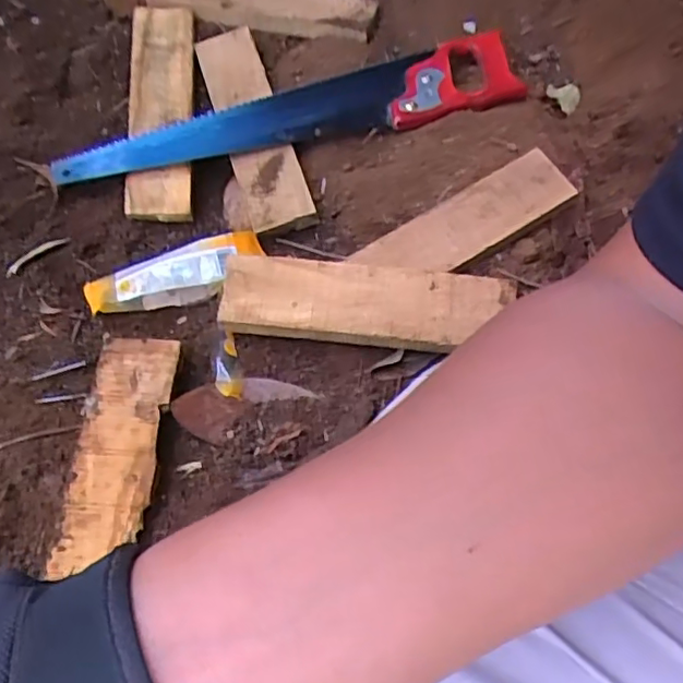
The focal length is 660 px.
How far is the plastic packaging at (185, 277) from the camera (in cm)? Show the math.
Opposite edges: (90, 312), (261, 246)
True size ≈ 16.6 cm
Apparent size = √((261 − 90)² + (312 − 246)²) = 183 px
Distance = focal length × true size ÷ apparent size = 660 × 16.6 ÷ 183 = 59.9 cm
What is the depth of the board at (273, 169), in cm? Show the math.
Opposite edges: (221, 33), (287, 229)
True size ≈ 21.4 cm
Apparent size = √((287 − 221)² + (229 − 33)²) = 207 px
Distance = focal length × true size ÷ apparent size = 660 × 21.4 ÷ 207 = 68.2 cm
